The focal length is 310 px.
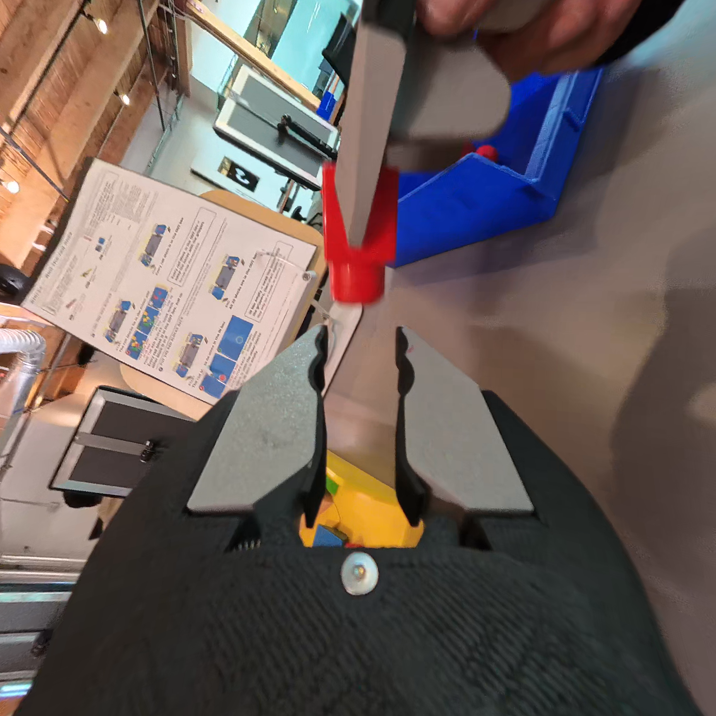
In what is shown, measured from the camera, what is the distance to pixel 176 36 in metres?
4.995

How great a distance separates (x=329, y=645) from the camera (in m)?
0.043

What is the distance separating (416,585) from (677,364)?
0.646 ft

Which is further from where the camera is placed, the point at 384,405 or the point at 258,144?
the point at 258,144

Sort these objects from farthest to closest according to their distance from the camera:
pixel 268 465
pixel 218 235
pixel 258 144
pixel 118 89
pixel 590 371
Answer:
pixel 118 89, pixel 258 144, pixel 218 235, pixel 590 371, pixel 268 465

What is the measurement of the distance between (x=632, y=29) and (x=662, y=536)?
0.214 metres

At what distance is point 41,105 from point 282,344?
5.592 meters

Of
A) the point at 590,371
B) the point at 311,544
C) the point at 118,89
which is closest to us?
the point at 590,371

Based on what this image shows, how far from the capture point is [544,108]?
12.74 inches

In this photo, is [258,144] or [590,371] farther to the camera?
[258,144]

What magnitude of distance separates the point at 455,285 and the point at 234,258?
337mm

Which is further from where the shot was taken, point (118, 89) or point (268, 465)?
point (118, 89)

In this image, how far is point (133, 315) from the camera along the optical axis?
494mm

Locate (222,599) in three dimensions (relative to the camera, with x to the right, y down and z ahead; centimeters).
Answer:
(-2.0, 3.6, 4.7)

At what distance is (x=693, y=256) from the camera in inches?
6.74

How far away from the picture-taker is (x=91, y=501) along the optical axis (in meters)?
2.490

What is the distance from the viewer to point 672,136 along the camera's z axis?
0.666 feet

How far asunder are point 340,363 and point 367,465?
21.2 cm

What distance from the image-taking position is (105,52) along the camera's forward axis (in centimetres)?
414.9

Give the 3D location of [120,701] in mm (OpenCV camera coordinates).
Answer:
(-29, 42, 39)

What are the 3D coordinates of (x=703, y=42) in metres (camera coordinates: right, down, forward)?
(0.236, -0.216, 0.208)

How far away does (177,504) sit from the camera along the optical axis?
64mm
